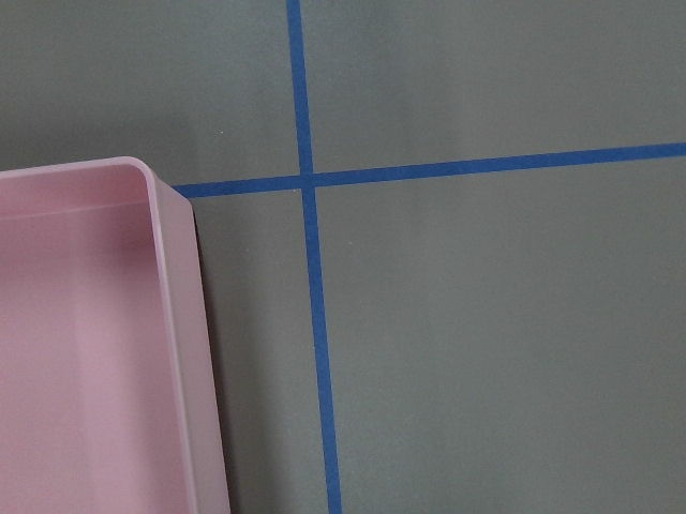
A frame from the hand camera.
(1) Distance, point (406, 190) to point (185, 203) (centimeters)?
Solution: 16.0cm
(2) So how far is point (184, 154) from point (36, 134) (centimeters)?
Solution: 11.1cm
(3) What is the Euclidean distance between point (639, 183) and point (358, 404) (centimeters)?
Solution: 26.9cm
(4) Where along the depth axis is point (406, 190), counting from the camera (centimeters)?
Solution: 37.1cm
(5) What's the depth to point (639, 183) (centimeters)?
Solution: 37.3cm
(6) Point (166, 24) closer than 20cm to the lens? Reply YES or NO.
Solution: NO
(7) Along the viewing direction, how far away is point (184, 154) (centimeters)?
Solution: 36.8cm
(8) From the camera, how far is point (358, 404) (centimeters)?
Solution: 37.4cm
